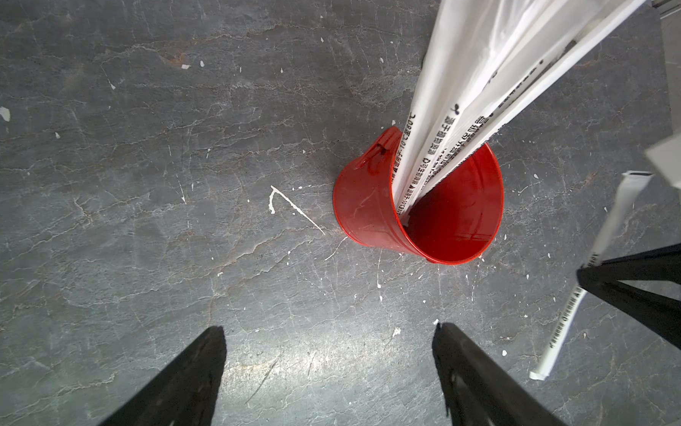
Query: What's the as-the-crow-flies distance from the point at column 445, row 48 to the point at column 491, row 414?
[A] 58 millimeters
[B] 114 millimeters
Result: B
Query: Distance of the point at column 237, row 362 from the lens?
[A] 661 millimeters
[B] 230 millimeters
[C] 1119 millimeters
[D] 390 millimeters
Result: B
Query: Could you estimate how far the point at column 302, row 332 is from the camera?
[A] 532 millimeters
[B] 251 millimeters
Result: B
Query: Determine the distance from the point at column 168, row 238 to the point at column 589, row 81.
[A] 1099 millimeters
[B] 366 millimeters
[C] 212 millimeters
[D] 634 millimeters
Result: D
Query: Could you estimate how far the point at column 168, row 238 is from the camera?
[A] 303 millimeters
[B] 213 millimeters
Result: B
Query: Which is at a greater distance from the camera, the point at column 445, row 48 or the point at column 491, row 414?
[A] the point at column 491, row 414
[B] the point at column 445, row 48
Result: B
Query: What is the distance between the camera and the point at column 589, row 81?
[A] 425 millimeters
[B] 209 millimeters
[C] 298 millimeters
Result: A
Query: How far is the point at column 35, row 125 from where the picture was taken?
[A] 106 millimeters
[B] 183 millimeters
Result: B
